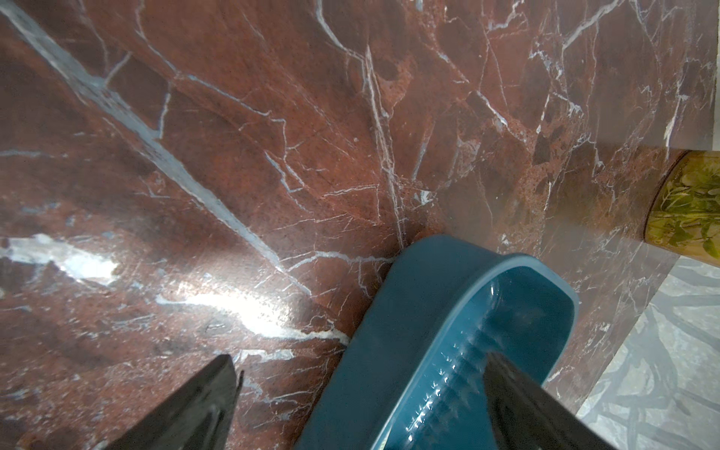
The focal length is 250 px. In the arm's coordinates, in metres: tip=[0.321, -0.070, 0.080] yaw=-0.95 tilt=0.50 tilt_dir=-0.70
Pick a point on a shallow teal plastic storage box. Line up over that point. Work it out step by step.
Shallow teal plastic storage box: pixel (463, 300)
Spot straight below the gripper: (305, 276)
Error right in the image ~ 0.064 m
Error up in the image ~ 0.001 m
Image right, in the arm's axes = (cos(yaw), sin(yaw)) = (cos(-0.95), sin(-0.95)) = (0.582, -0.813)
Image up, in the arm's axes = (-sin(yaw), cos(yaw)) = (0.813, 0.582)
Move = error right * image right + error up * image up = 0.064 * (0.582, -0.813) + 0.001 * (0.813, 0.582) = (0.038, -0.051) m
New position = tip + move = (0.321, -0.070) + (0.038, -0.051) = (0.359, -0.121) m
Distance to move = sqrt(0.038**2 + (-0.051)**2) = 0.064 m
Lined up before moving (within 0.02 m)? 0.064 >= 0.02, so no
